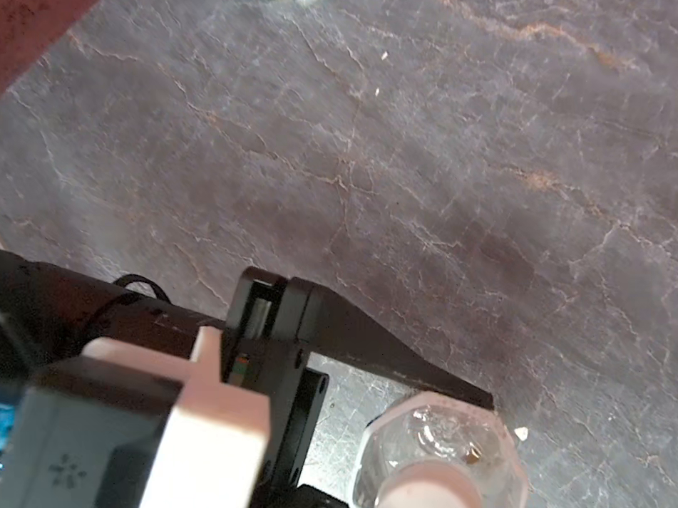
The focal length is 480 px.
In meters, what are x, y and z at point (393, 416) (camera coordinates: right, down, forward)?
(0.020, 0.054, 0.165)

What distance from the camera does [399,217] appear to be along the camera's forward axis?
0.364 m

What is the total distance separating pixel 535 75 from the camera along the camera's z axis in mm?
355

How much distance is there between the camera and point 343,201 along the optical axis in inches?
15.00

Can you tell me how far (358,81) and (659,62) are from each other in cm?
22.6

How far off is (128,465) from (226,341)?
82mm

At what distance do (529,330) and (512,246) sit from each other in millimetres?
58

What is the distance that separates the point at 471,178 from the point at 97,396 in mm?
304

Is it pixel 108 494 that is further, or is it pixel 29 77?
pixel 29 77

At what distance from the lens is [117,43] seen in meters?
0.482

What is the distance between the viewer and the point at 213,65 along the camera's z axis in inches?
17.56

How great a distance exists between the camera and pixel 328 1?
0.425 metres

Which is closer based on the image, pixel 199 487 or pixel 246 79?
pixel 199 487

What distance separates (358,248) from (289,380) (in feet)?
0.654

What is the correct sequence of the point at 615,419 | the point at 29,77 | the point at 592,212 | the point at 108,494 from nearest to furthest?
the point at 108,494 → the point at 615,419 → the point at 592,212 → the point at 29,77

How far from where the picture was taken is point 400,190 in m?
0.369

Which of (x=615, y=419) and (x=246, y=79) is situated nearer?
(x=615, y=419)

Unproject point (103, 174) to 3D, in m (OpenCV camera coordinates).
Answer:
(-0.194, -0.061, 0.455)

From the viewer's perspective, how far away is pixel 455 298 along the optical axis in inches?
13.28

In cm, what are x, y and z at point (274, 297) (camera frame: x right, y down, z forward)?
(-2.2, 1.6, 18.5)

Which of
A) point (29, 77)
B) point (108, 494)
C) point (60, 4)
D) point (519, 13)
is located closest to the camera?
point (108, 494)

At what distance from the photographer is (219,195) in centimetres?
41.6

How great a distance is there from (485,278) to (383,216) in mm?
89
